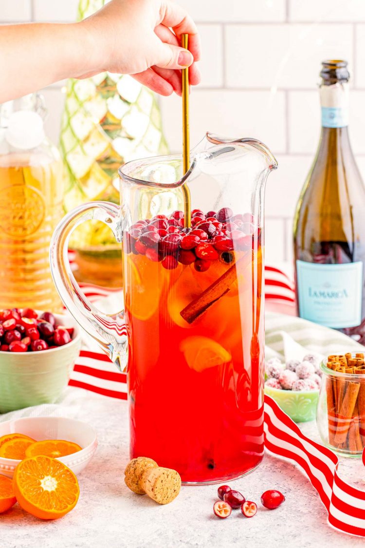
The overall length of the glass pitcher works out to eleven inches.
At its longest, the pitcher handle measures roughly six inches.
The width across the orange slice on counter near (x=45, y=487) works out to two inches.
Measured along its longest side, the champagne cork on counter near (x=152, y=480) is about two inches.
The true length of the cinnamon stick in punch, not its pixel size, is three inches.
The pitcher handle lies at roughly thirty-nine inches from the camera.
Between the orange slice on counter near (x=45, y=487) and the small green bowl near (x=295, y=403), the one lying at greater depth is the small green bowl.
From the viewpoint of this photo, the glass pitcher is thirty-six inches away.
